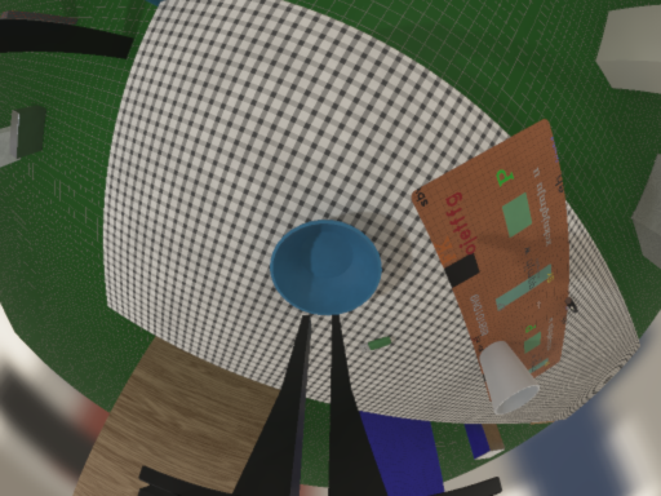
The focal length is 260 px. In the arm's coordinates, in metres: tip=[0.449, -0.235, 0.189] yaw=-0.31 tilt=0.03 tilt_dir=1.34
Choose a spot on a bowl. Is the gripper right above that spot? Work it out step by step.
Bowl: at (325, 268)
Going straight down, the gripper lands at: (328, 222)
Error right in the image ~ -0.007 m
Error up in the image ~ -0.062 m
Image right, in the arm's axes = (cos(yaw), sin(yaw)) = (cos(-0.31), sin(-0.31)) = (0.952, -0.305)
Image up, in the arm's axes = (-sin(yaw), cos(yaw)) = (0.305, 0.952)
Move = error right * image right + error up * image up = -0.007 * (0.952, -0.305) + (-0.062) * (0.305, 0.952) = (-0.026, -0.057) m
New position = tip + move = (0.449, -0.235) + (-0.026, -0.057) = (0.423, -0.292) m
Distance to move = sqrt((-0.026)**2 + (-0.057)**2) = 0.063 m
Lined up (within 0.02 m)? 0.063 >= 0.02, so no
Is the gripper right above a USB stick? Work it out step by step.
USB stick: at (376, 344)
Going straight down, the gripper lands at: (328, 222)
Error right in the image ~ 0.056 m
Error up in the image ~ -0.187 m
Image right, in the arm's axes = (cos(yaw), sin(yaw)) = (cos(-0.31), sin(-0.31)) = (0.952, -0.305)
Image up, in the arm's axes = (-sin(yaw), cos(yaw)) = (0.305, 0.952)
Move = error right * image right + error up * image up = 0.056 * (0.952, -0.305) + (-0.187) * (0.305, 0.952) = (-0.004, -0.195) m
New position = tip + move = (0.449, -0.235) + (-0.004, -0.195) = (0.445, -0.430) m
Distance to move = sqrt((-0.004)**2 + (-0.195)**2) = 0.195 m
Lined up (within 0.02 m)? 0.195 >= 0.02, so no
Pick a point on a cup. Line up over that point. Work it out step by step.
Cup: at (506, 379)
Going straight down, the gripper lands at: (328, 222)
Error right in the image ~ 0.252 m
Error up in the image ~ -0.228 m
Image right, in the arm's axes = (cos(yaw), sin(yaw)) = (cos(-0.31), sin(-0.31)) = (0.952, -0.305)
Image up, in the arm's axes = (-sin(yaw), cos(yaw)) = (0.305, 0.952)
Move = error right * image right + error up * image up = 0.252 * (0.952, -0.305) + (-0.228) * (0.305, 0.952) = (0.170, -0.294) m
New position = tip + move = (0.449, -0.235) + (0.170, -0.294) = (0.619, -0.529) m
Distance to move = sqrt(0.170**2 + (-0.294)**2) = 0.340 m
Lined up already (within 0.02 m)? 0.340 >= 0.02, so no
